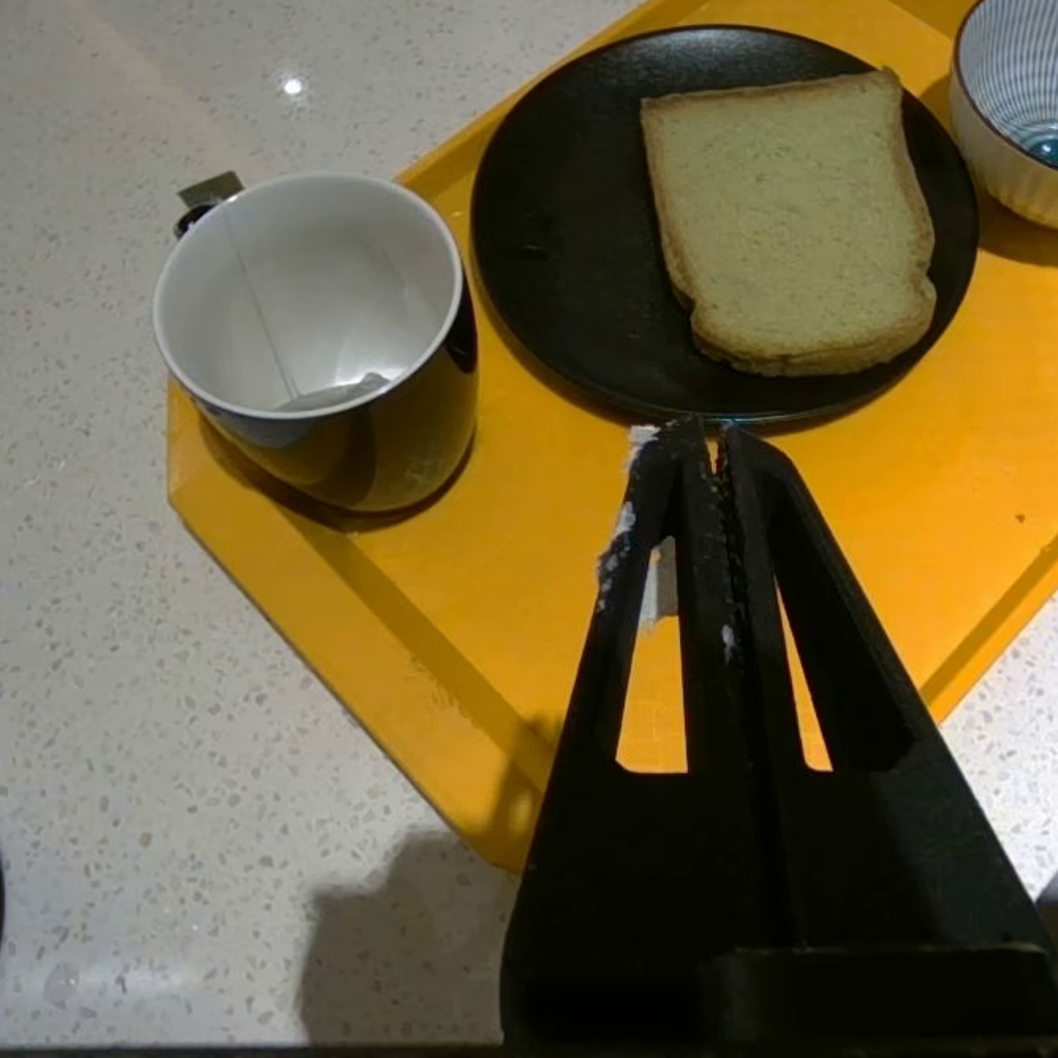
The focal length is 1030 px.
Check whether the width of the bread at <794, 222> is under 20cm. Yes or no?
yes
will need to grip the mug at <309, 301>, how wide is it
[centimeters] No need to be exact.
9cm
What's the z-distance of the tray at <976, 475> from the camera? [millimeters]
378mm
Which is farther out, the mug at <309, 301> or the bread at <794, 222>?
the bread
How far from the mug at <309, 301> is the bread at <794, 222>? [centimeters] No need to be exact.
19cm
